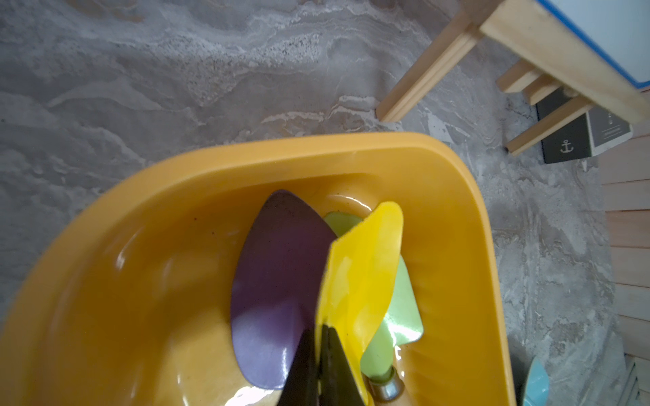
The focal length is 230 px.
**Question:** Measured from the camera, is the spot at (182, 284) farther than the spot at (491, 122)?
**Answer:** Nope.

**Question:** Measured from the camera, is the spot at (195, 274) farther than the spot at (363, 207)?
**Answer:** Nope.

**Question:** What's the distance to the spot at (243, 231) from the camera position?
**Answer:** 0.118 m.

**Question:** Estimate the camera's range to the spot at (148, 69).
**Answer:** 0.105 m.

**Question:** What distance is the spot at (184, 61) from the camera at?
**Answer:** 0.112 m.

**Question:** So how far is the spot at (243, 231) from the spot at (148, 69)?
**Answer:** 0.083 m.

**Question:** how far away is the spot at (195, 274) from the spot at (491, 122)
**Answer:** 0.295 m.

